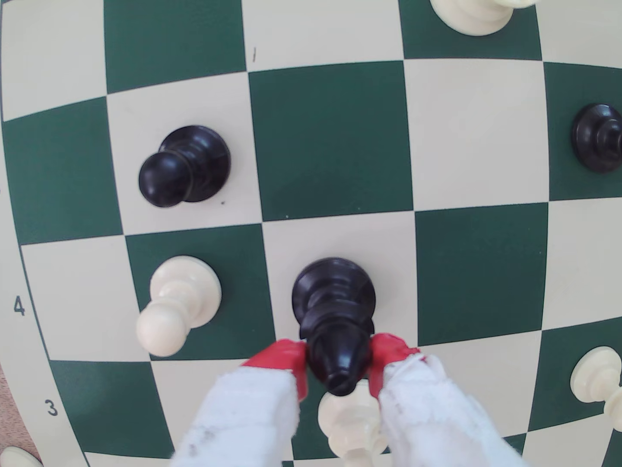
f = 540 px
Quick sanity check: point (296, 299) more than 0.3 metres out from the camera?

no

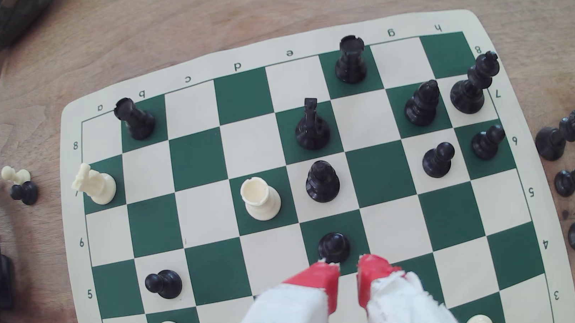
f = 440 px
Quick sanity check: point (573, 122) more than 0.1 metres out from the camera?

yes

